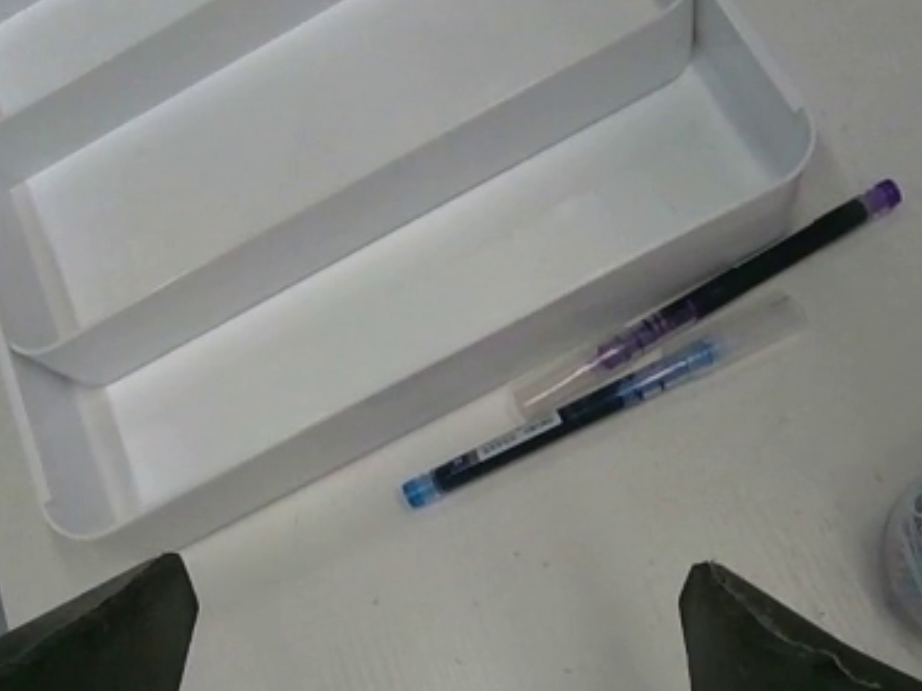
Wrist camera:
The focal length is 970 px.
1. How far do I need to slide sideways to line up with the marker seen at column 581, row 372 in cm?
right by 4.1
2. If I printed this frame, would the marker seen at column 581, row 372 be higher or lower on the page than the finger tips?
higher
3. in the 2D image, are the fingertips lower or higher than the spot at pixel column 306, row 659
higher
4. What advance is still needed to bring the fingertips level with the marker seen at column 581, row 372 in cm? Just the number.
14.9
